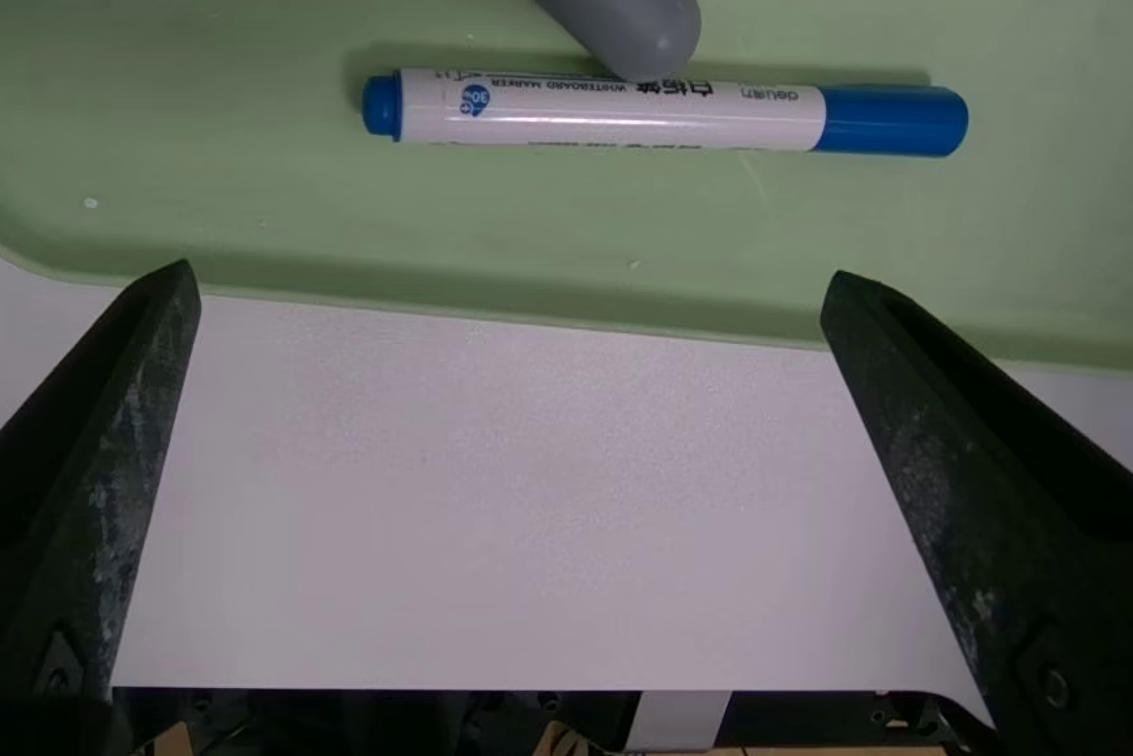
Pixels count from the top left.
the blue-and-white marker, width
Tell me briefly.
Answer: About 1.5 cm across.
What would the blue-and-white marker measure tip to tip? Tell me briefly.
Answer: around 14.6 cm
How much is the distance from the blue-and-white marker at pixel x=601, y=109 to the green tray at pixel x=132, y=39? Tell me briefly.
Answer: Somewhere around 10.4 cm.
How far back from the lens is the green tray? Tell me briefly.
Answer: Estimated at 18.2 cm.
